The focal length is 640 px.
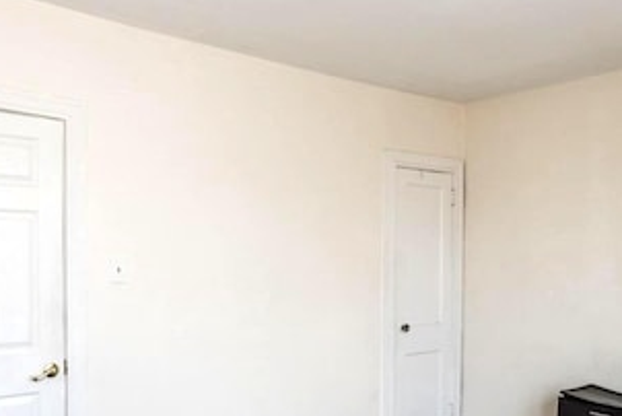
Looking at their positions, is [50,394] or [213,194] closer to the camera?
[50,394]

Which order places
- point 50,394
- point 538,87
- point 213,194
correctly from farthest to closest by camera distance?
point 538,87 → point 213,194 → point 50,394

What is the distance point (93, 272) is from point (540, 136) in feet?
9.74

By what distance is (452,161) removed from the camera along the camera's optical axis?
4.63 meters

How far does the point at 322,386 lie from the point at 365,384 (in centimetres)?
36

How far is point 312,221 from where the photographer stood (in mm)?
3816

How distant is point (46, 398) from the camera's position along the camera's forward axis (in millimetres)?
2751

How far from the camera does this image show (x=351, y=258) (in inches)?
157

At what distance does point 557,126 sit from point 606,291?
1099mm

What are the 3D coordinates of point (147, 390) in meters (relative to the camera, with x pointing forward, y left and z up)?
(3.06, 0.81, -0.90)

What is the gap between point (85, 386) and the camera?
284cm

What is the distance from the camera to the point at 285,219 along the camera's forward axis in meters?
3.69

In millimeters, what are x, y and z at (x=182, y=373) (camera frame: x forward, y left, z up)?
(3197, 660, -855)

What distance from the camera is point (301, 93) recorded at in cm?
382

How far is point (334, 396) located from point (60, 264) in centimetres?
187

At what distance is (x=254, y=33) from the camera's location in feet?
10.7

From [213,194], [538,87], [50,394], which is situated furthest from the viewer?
[538,87]

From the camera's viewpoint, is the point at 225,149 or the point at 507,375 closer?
the point at 225,149

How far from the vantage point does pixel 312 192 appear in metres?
3.83

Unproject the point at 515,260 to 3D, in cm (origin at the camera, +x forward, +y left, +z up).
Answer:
(438, -140, -37)

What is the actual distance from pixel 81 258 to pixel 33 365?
1.68ft

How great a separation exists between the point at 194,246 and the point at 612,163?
2.54 m

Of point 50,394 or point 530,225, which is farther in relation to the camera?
point 530,225
